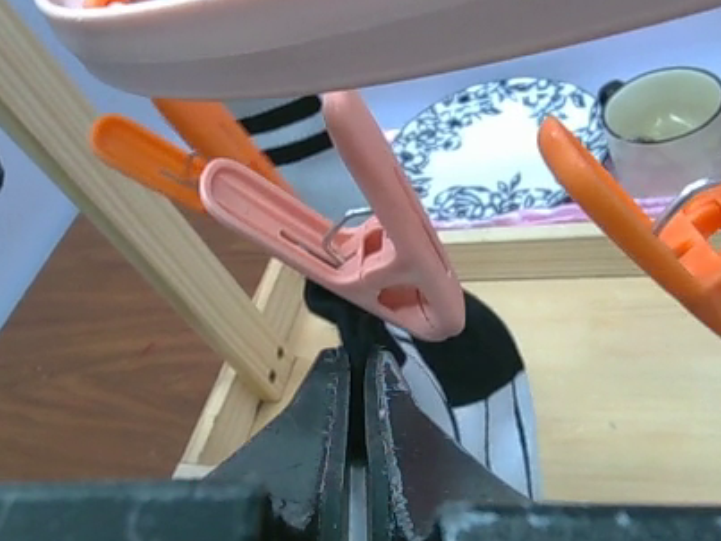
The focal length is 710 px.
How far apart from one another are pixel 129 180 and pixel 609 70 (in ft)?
1.648

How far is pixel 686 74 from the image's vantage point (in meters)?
0.545

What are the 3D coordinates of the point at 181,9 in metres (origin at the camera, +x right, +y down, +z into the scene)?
(-0.024, -0.035, 0.096)

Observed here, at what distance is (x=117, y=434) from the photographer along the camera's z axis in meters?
0.627

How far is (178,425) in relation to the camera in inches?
24.00

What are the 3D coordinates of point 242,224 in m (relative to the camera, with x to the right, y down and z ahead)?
(-0.022, -0.009, 0.133)

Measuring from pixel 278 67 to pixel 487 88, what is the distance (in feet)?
2.219

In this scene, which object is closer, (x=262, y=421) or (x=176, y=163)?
(x=176, y=163)

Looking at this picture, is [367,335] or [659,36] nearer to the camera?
[367,335]

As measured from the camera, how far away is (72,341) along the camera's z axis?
29.13 inches

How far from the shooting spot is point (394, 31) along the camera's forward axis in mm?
86

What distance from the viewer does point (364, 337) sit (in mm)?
146

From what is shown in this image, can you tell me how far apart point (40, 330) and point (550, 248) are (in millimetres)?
557

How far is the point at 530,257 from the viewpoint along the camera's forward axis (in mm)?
552

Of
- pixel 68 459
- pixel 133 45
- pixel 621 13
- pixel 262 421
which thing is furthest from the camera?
pixel 68 459

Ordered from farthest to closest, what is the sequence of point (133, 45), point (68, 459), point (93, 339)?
1. point (93, 339)
2. point (68, 459)
3. point (133, 45)

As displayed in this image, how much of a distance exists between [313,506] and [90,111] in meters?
0.379

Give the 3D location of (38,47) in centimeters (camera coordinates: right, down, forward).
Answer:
(-16.9, -11.7, 37.0)

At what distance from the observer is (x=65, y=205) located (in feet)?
3.060

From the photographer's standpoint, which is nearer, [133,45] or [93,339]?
[133,45]

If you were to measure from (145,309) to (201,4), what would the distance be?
0.676 m

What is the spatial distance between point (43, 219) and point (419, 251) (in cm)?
87.4

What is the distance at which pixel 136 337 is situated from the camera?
27.82 inches
